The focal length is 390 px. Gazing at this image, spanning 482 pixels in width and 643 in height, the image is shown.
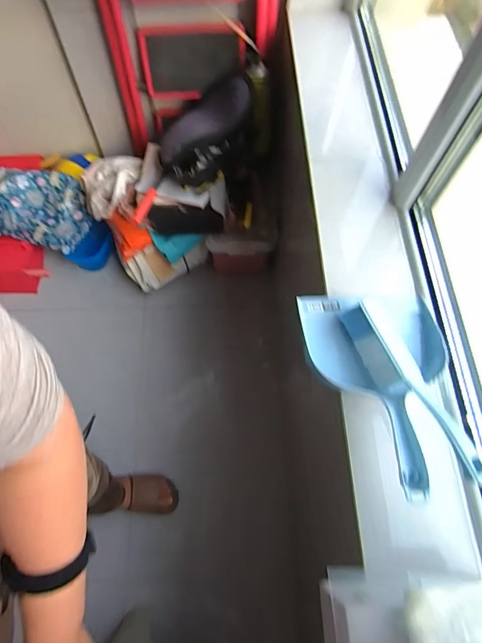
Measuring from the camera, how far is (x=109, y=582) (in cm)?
102.5

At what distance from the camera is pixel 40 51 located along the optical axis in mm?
1095

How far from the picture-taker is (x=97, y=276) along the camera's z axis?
1.375 meters

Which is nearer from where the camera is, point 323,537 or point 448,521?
point 448,521

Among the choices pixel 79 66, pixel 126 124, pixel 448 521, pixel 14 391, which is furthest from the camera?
pixel 126 124

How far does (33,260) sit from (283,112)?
0.931 metres

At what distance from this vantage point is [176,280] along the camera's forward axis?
138.8 centimetres

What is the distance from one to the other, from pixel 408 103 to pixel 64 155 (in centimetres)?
110.7

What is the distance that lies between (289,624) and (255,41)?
64.20 inches

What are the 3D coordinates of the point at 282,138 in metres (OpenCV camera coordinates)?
(0.115, -0.511, 1.121)

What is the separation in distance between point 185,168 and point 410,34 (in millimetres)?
642

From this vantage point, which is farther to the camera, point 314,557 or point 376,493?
point 314,557

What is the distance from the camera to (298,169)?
3.714ft

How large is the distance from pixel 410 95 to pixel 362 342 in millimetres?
829

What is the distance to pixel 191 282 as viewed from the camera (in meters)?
1.407

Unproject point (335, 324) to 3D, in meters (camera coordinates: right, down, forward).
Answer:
(0.151, 0.006, 0.635)

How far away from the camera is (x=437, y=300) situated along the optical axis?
0.673 metres

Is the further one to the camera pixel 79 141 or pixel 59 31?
pixel 79 141

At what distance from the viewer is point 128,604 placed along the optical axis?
0.960 meters

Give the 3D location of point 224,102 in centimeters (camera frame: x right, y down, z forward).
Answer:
(-4.9, -62.2, 113.5)

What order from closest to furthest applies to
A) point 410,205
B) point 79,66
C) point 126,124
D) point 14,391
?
1. point 14,391
2. point 410,205
3. point 79,66
4. point 126,124

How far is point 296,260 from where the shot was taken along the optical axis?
4.268 ft

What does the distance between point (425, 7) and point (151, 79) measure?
70.7 centimetres
